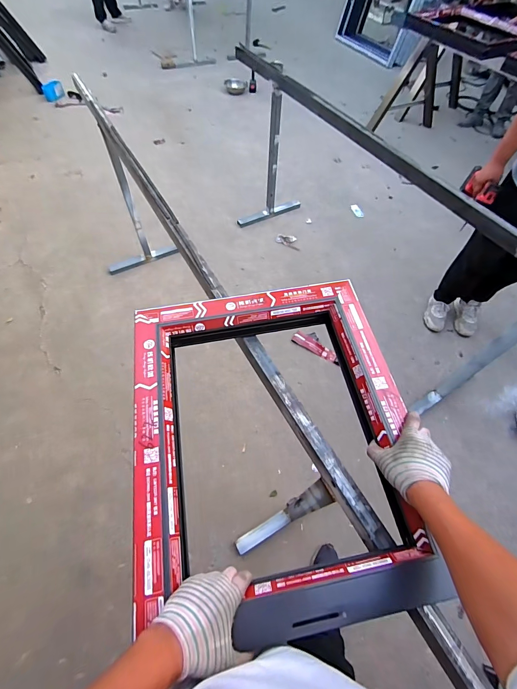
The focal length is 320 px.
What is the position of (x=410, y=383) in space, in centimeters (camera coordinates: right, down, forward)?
(79.3, 20.6, 168.6)

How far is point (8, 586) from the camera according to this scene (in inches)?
47.08

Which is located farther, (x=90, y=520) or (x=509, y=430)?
(x=509, y=430)

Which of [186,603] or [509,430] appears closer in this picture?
[186,603]

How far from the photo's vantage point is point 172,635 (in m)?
0.406

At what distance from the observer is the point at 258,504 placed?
139.0 centimetres

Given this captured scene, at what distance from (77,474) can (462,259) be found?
2.099m

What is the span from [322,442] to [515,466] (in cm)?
137.1

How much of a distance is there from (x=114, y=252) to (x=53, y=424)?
111.9cm

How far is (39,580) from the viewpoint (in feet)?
3.974

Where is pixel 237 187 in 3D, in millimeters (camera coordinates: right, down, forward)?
(-158, -1166, 2394)

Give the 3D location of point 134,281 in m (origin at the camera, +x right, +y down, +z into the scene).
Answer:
(-0.793, -0.404, 2.074)

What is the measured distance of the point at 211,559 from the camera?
125.5 cm

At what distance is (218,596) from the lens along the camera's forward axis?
0.456 metres

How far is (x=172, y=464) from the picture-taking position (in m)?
0.585

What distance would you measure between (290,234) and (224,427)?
139.3 cm

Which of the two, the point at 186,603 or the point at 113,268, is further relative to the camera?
the point at 113,268

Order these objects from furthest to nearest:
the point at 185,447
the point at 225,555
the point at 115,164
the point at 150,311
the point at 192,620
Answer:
the point at 115,164 → the point at 185,447 → the point at 225,555 → the point at 150,311 → the point at 192,620

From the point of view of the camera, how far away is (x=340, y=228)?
2.386 metres

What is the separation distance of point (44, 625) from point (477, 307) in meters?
2.460

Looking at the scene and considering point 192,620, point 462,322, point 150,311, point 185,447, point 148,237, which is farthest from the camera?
point 148,237

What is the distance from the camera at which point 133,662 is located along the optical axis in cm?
37.2

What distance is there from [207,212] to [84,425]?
5.183 ft
